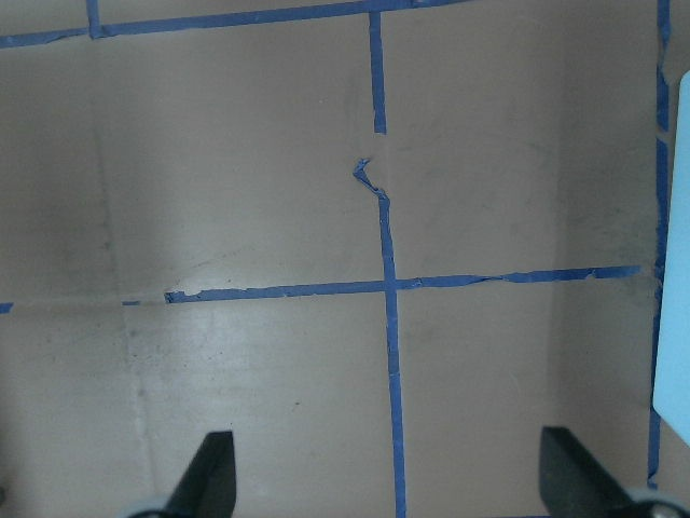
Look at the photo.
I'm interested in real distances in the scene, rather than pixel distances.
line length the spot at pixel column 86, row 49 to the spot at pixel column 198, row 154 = 13 centimetres
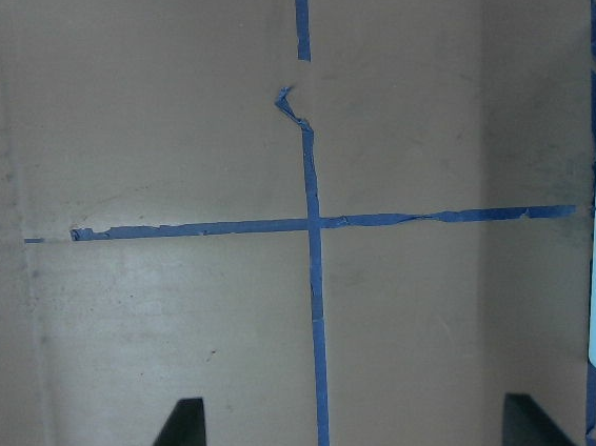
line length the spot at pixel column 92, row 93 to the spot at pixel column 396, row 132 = 26 centimetres
